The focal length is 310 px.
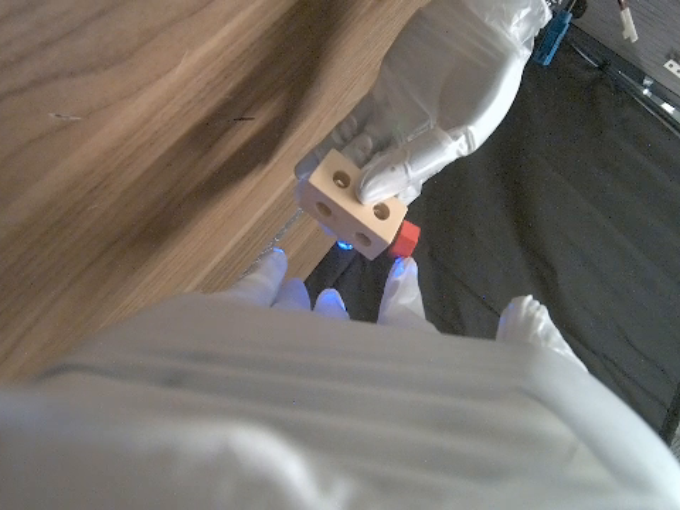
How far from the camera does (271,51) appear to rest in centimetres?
24.0

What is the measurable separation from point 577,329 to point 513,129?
49.7 cm

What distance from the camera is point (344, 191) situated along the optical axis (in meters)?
0.208

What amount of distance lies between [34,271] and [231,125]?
14.6cm

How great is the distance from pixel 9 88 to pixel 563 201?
938 mm

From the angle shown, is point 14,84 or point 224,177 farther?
point 224,177

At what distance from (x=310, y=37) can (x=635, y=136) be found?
3.358 ft

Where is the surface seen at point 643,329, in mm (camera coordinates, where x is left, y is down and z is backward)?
(-715, 162, -672)

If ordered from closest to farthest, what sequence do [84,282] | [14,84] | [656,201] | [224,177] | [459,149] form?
[14,84], [459,149], [84,282], [224,177], [656,201]

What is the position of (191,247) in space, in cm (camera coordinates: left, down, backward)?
(13.3, -0.6, -30.0)

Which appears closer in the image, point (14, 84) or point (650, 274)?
point (14, 84)

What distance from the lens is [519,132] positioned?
814mm

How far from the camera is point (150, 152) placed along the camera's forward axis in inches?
8.29

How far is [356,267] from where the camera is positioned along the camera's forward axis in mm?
699

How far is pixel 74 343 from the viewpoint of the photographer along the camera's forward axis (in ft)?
0.831

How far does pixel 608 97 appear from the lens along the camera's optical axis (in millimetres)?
851

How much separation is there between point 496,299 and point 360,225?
0.603 meters

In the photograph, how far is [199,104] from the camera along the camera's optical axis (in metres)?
0.218

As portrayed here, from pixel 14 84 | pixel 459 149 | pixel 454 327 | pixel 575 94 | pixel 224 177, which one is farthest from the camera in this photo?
pixel 575 94

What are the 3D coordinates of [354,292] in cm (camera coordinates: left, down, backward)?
(-3.5, 7.6, -68.3)

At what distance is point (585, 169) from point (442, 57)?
825 mm

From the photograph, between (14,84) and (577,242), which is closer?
(14,84)

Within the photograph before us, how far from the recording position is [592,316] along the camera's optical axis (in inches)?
26.75
